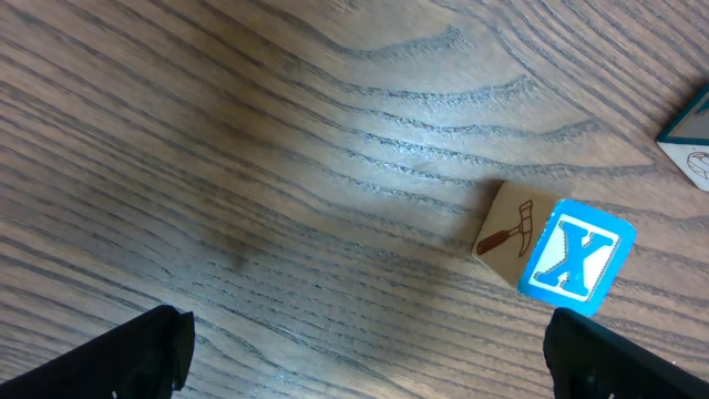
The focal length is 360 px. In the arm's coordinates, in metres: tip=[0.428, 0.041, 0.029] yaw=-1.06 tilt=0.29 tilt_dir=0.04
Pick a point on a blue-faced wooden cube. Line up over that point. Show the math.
Blue-faced wooden cube: at (554, 249)
Where the gripper would land: (339, 273)
Gap right in the image ≈ 0.060 m
Gap up in the image ≈ 0.018 m
Image right, in the arm's axes = (cos(yaw), sin(yaw)) = (cos(-1.06), sin(-1.06)) = (0.489, -0.872)
Image up, in the arm's axes = (-sin(yaw), cos(yaw)) = (0.872, 0.489)
Move = gap right × image right + gap up × image up = 0.060 × (0.489, -0.872) + 0.018 × (0.872, 0.489) = (0.045, -0.044) m
Target = tip + move = (0.428, 0.041) + (0.045, -0.044) = (0.473, -0.003) m
Length of the move = √(0.045² + (-0.044)²) = 0.063 m
Lined up before moving (within 0.02 m)? 0.063 ≥ 0.02, so no
